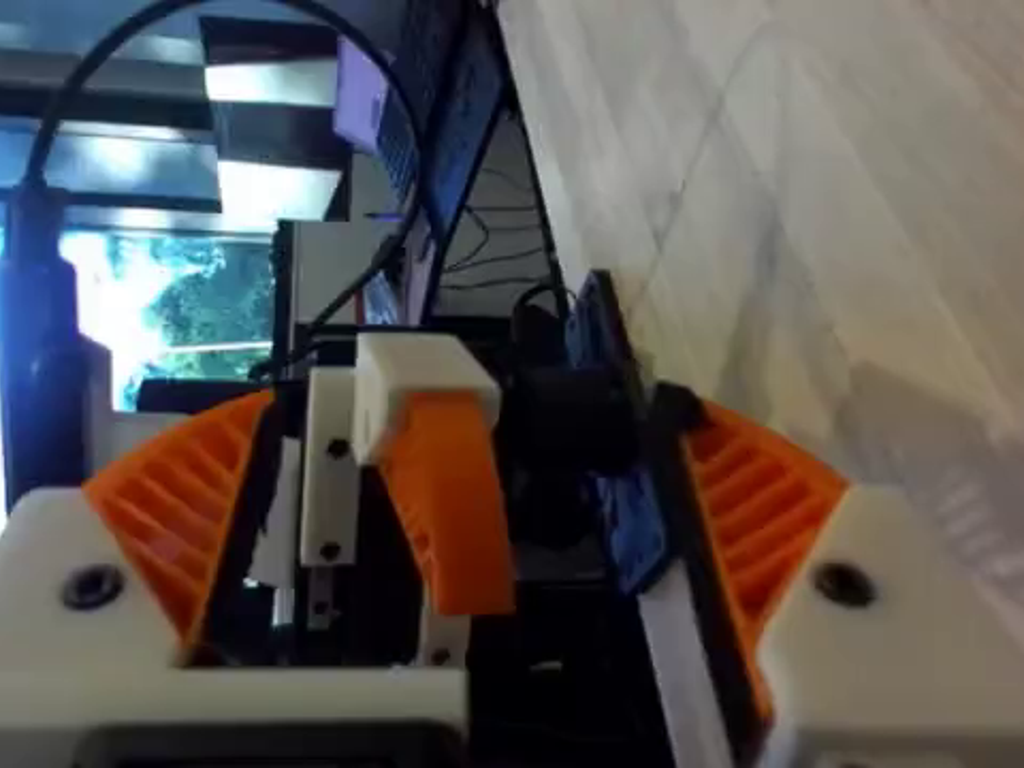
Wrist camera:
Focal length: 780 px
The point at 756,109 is 0 inches above the tabletop.
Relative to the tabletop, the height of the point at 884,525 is 4 inches.
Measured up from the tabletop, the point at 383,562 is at 6 inches.
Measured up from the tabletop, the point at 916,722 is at 5 inches.
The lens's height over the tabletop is 8 inches.
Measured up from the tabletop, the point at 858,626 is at 5 inches.
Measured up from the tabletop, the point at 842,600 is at 5 inches.
